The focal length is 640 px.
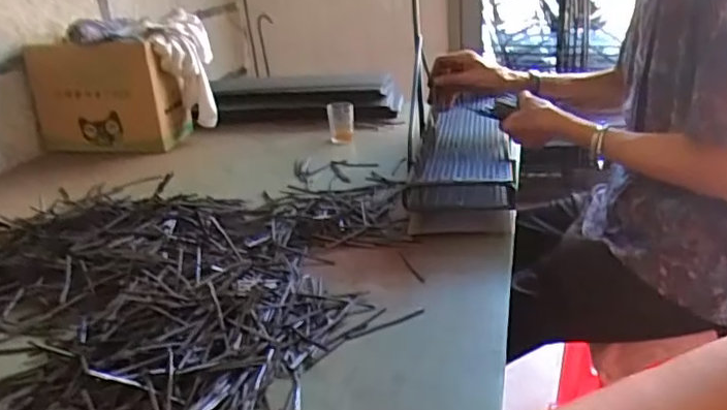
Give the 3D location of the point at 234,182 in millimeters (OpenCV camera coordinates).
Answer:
(-259, -46, 1284)

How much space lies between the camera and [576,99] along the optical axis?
110.8 cm

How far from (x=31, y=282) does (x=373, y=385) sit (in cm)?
51.5

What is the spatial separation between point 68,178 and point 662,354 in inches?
45.00

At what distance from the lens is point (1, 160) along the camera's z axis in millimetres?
1407

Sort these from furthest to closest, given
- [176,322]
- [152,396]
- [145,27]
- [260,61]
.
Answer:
[260,61], [145,27], [176,322], [152,396]

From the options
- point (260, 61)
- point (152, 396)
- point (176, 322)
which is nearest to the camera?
point (152, 396)

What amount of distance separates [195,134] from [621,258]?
3.503 ft

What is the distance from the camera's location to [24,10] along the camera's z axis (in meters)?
1.50

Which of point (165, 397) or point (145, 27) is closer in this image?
point (165, 397)

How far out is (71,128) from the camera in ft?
4.83

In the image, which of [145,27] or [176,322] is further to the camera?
[145,27]

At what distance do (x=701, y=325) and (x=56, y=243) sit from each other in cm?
90.6

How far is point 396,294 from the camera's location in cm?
76.4

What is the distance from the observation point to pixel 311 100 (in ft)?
5.12

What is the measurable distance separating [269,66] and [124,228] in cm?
152.0

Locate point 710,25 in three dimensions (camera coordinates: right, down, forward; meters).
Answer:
(0.382, -0.197, 0.699)

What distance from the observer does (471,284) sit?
30.70 inches

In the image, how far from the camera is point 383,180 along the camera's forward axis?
45.36 inches

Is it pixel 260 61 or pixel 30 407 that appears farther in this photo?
pixel 260 61

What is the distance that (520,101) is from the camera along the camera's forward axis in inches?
38.48

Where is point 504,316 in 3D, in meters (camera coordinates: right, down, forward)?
(0.156, 0.123, 0.704)

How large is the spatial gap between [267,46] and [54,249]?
4.921 ft
